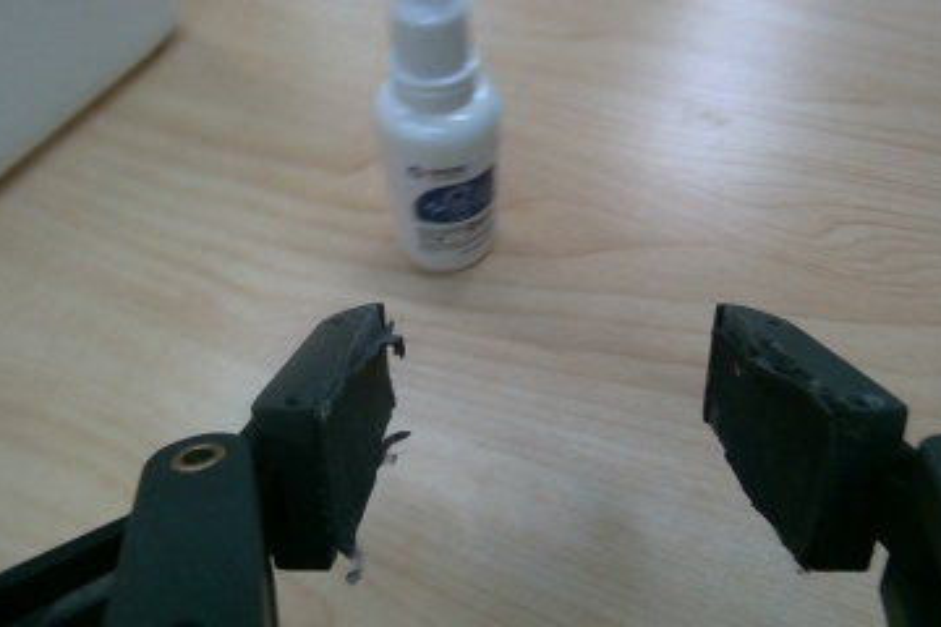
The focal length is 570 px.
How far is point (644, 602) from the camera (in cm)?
12.2
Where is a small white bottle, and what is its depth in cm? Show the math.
Location: (440, 144)
Edges: (380, 135), (497, 135)
Size in pixels = 497 - 380 = 117 px
Actual size ≈ 2.7 cm
Depth = focal length × actual size / size in pixels = 570 × 2.7 / 117 = 13.2 cm
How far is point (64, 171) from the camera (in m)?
0.184
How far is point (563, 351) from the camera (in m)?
0.155
